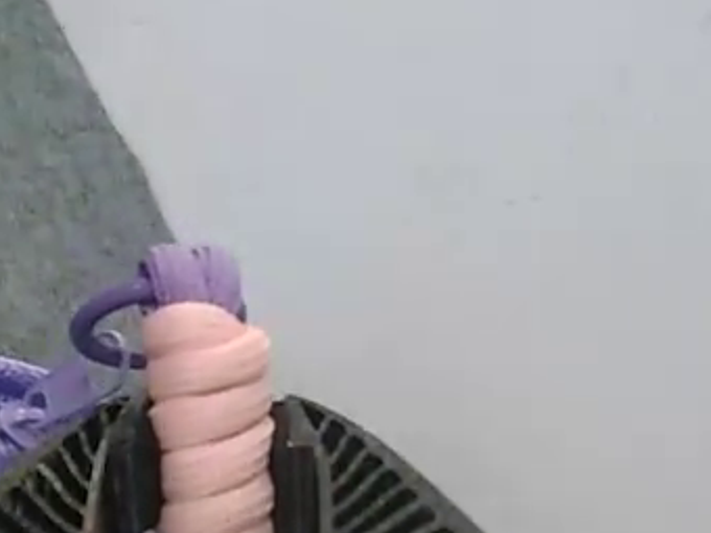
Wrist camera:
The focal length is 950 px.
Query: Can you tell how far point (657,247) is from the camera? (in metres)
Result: 0.370 metres
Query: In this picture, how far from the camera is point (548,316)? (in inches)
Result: 15.6 inches
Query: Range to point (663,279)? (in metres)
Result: 0.372 metres
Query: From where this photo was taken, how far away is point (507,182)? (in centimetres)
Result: 38.7 centimetres
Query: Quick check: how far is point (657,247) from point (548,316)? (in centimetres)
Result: 5.1 centimetres
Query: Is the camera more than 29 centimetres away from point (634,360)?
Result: yes
